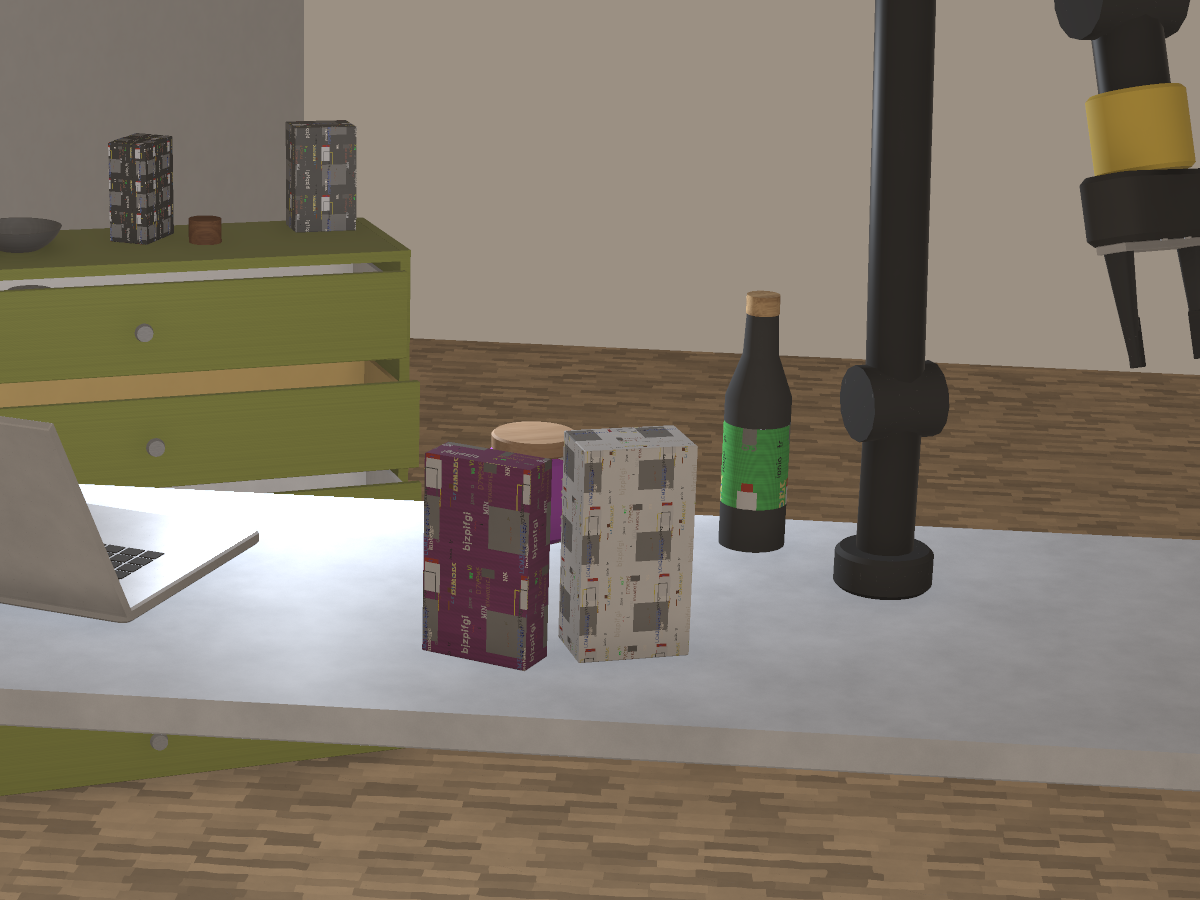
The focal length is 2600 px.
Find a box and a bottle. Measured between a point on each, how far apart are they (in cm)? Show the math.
Box: at (627, 543), depth ≈ 203.9 cm
Bottle: at (756, 436), depth ≈ 230.7 cm
Gap across the image ≈ 14.5 cm
Depth gap = 230.7 - 203.9 = 26.8 cm
Distance = √(gap across the image² + depth gap²) = √(14.5² + 26.8²) = 30.5 cm
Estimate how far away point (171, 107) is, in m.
6.726
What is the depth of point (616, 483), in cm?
202.3
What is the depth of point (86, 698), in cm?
196.3
